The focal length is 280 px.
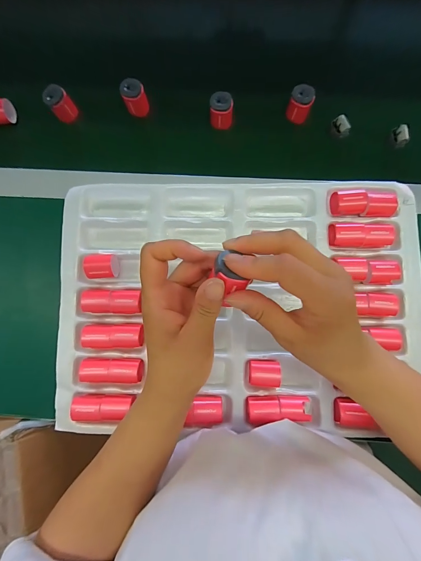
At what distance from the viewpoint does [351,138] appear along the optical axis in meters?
0.566

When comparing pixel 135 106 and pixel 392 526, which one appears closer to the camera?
pixel 392 526

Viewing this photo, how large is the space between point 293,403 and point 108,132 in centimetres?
133.8

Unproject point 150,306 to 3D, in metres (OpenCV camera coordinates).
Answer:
(-0.047, 0.020, 0.222)

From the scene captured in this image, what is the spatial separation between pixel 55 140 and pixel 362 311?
1284mm

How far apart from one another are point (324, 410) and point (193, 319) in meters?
0.242

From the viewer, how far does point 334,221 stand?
0.366 meters

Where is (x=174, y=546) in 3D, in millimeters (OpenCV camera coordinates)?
(-22, 166, 177)

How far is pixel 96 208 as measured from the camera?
39.0cm

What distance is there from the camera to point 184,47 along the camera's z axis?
108.0 centimetres

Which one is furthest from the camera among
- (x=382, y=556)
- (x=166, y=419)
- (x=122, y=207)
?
(x=122, y=207)

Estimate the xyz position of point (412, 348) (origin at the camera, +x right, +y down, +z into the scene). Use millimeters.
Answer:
(251, 84, 352)

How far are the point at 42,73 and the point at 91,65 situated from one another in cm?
17.8

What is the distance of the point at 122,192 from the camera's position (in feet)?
1.275

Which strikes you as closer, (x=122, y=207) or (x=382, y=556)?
(x=382, y=556)

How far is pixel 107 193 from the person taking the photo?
0.387m

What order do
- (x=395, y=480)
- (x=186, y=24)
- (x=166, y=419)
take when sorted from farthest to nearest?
(x=186, y=24) > (x=395, y=480) > (x=166, y=419)

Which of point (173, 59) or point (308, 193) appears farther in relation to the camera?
point (173, 59)

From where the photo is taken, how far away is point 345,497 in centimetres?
19.8

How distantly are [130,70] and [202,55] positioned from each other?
0.291 metres

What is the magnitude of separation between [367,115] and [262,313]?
1.785 feet

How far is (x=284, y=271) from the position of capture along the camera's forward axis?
0.611ft

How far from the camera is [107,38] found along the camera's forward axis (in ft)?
3.411
